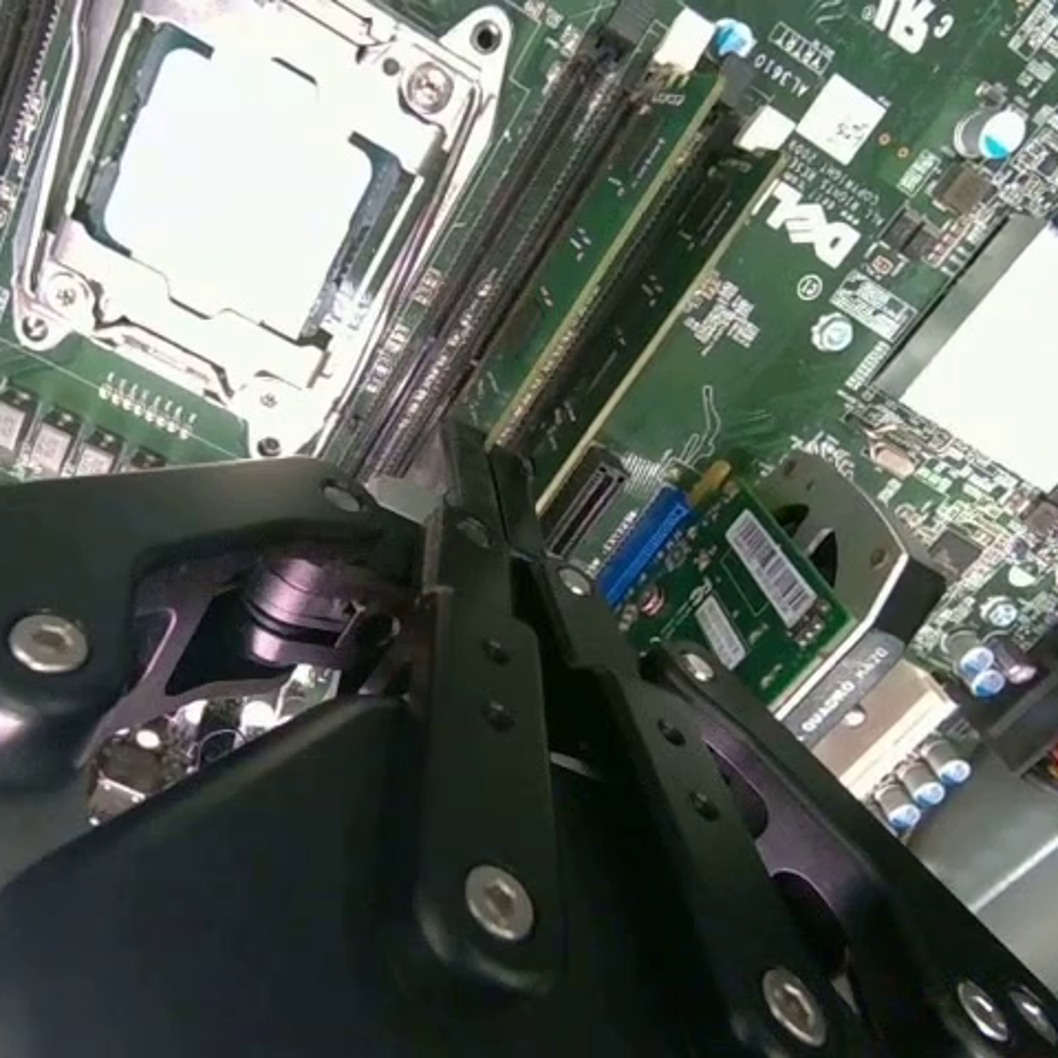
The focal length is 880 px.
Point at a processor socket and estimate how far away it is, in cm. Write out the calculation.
Location: (258, 164)
Endpoints: (52, 136), (428, 246)
Apparent span = √((428 - 52)² + (246 - 136)²) = 392 px
Physical span ≈ 7.6 cm
Depth = focal length × physical span / apparent span = 880 × 7.6 / 392 = 17.1 cm
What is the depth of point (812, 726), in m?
0.146
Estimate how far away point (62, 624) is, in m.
0.075
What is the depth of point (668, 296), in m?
0.157
